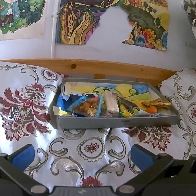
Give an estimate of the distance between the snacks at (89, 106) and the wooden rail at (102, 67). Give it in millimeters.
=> Roughly 241 millimetres in a straight line.
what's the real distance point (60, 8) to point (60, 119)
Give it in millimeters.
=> Just about 499 millimetres.
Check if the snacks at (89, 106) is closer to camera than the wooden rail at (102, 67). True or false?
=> True.
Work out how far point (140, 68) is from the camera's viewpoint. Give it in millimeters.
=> Approximately 617 millimetres.
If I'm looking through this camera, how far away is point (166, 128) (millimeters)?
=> Its depth is about 390 millimetres.
